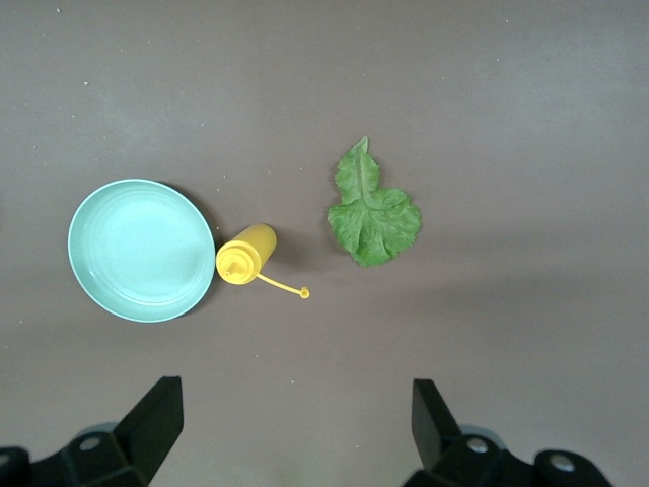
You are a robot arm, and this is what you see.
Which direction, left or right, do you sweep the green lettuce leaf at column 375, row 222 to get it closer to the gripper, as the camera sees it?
left

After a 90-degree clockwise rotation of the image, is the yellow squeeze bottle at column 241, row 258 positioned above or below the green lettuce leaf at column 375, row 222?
above

